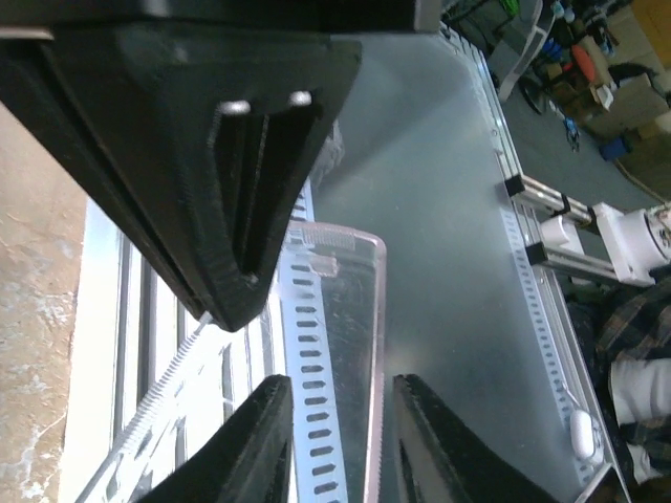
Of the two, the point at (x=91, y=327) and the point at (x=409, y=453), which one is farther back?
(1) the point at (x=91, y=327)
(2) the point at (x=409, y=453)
(1) the point at (x=91, y=327)
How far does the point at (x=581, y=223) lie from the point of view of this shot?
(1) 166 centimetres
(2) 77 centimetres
(2) 77 centimetres
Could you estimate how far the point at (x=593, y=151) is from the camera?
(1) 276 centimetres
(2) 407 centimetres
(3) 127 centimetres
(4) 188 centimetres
(2) 407 centimetres
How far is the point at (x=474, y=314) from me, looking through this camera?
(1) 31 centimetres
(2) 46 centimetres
(2) 46 centimetres
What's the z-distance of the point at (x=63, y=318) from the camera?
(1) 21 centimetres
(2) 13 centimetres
(1) 21 centimetres
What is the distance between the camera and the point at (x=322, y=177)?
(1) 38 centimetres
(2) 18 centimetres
(1) 38 centimetres
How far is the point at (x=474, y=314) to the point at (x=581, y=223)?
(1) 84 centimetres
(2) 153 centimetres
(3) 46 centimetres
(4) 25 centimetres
(3) 46 centimetres
